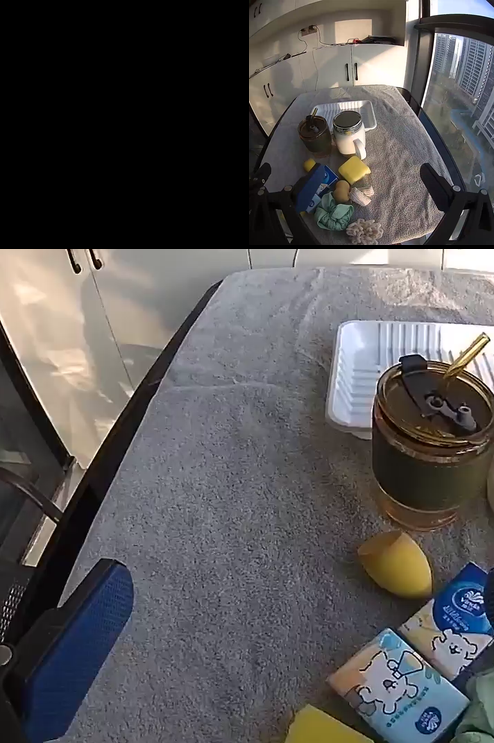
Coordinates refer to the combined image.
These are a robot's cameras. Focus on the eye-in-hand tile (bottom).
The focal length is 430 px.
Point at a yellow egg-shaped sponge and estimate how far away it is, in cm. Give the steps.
Pixel: (397, 571)
Edges: (375, 583), (423, 552)
Size in the image = √((423 - 375)² + (583 - 552)²) = 57 px
Actual size ≈ 3.9 cm
Depth = focal length × actual size / size in the image = 430 × 3.9 / 57 = 29.4 cm
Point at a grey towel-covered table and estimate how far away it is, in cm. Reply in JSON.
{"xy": [227, 431], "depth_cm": 43.1}
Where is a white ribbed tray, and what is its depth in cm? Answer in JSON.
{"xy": [379, 354], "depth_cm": 50.2}
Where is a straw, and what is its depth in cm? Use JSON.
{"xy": [468, 355], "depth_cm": 25.6}
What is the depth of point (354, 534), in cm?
33.2
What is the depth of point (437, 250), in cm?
73.6
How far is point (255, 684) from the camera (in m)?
0.251
